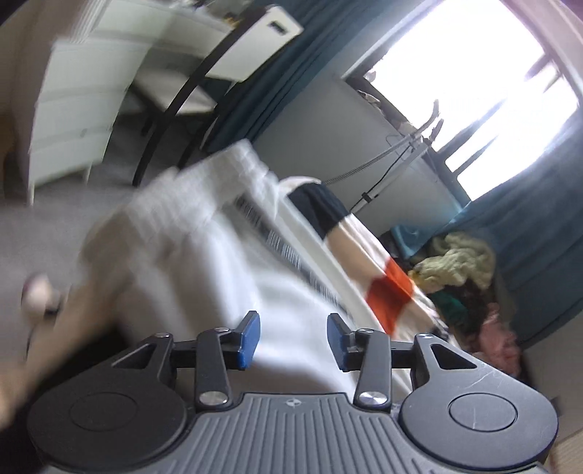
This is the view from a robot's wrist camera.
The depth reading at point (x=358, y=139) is 1.53 m.
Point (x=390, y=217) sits 1.62 m from the camera.
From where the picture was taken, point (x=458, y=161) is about 1.49 m away.
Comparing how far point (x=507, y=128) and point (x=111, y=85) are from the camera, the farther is point (x=507, y=128).
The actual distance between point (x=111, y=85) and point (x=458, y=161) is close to 1.90 m.
